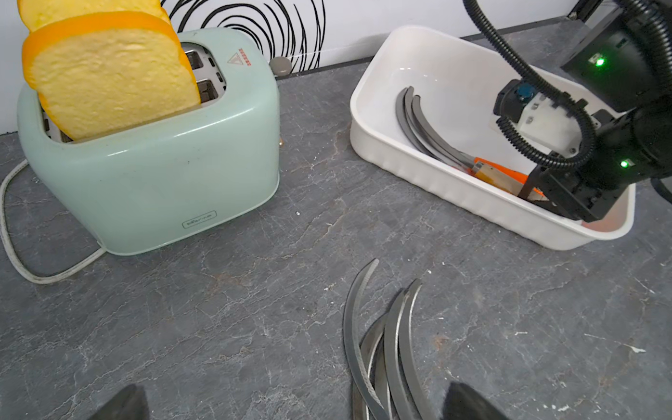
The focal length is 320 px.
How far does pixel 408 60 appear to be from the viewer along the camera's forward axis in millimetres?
566

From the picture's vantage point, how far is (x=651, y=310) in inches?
17.65

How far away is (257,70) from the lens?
299mm

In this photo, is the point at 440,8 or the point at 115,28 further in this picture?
the point at 440,8

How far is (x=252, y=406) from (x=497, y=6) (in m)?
0.78

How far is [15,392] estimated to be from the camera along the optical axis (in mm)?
271

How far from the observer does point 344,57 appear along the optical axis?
0.61 metres

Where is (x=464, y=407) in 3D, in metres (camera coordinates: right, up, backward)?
(0.033, -0.049, -0.090)

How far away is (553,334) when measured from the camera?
40.8 centimetres

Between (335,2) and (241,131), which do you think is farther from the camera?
(335,2)

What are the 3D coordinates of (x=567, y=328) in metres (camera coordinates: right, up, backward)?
(0.265, -0.129, -0.415)

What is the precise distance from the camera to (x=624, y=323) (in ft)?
1.42

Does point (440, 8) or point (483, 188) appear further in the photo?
point (440, 8)

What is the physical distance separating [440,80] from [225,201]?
1.381 feet

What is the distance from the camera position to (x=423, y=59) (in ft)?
1.85

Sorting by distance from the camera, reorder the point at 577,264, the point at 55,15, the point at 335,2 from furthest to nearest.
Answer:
the point at 335,2
the point at 577,264
the point at 55,15

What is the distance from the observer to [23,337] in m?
0.29

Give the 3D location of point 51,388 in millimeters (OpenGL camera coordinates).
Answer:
(-278, -163, -279)

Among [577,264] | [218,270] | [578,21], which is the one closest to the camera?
[218,270]

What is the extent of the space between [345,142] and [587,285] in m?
0.35

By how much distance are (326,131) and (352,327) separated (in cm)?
27.1

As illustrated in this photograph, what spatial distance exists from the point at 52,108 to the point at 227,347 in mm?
254

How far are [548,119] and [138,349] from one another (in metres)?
0.48
